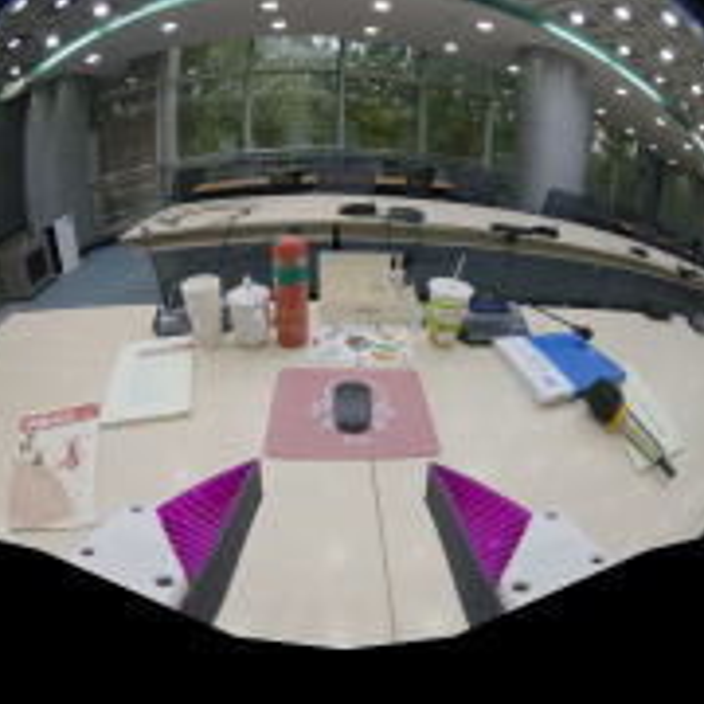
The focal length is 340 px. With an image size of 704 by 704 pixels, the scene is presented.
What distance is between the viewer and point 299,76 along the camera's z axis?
3.784 m

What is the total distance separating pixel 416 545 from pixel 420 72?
19.362 feet

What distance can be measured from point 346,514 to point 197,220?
1869mm

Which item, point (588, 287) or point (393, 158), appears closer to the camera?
point (588, 287)

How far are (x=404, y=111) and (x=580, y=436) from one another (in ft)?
18.066

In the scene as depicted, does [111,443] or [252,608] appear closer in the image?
[252,608]

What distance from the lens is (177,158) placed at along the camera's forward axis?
13.639 ft

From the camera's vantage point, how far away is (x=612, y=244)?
2075 millimetres

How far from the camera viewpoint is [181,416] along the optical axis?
1.687ft

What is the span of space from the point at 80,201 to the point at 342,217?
15.173 feet

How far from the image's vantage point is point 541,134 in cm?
303.5

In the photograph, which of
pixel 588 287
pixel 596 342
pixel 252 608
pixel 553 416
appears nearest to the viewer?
pixel 252 608

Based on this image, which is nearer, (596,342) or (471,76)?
(596,342)

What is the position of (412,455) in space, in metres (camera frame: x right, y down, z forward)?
(0.088, 0.151, 0.477)

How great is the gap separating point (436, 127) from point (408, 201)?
345.9 centimetres

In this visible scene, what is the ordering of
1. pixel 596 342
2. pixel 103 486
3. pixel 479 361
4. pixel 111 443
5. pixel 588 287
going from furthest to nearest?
pixel 588 287 → pixel 596 342 → pixel 479 361 → pixel 111 443 → pixel 103 486

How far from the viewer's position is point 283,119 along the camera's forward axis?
4.170 m

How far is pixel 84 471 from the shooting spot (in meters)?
0.380

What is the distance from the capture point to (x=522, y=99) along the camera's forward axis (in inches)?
122.92

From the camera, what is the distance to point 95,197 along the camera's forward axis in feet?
12.771

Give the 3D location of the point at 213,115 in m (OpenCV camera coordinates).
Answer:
(-2.068, -3.524, 3.884)

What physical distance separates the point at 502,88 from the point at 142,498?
6627 mm

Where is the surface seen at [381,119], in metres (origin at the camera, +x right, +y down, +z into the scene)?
(0.476, -3.587, 4.393)
